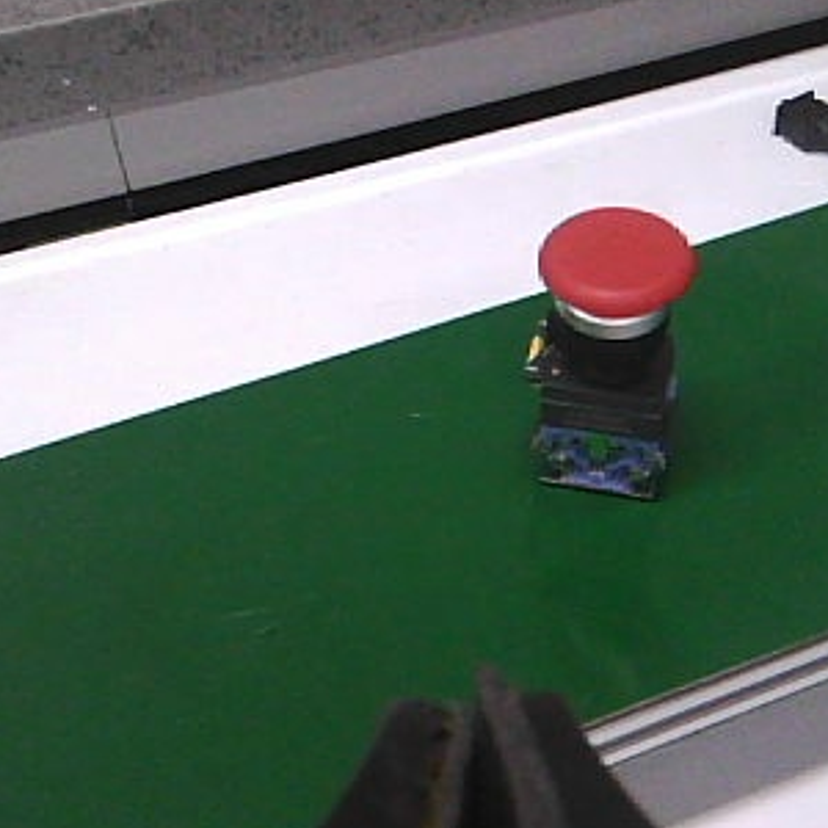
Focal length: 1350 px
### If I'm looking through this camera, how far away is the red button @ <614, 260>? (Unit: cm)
About 31.3 cm.

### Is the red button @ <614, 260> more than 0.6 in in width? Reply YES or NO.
YES.

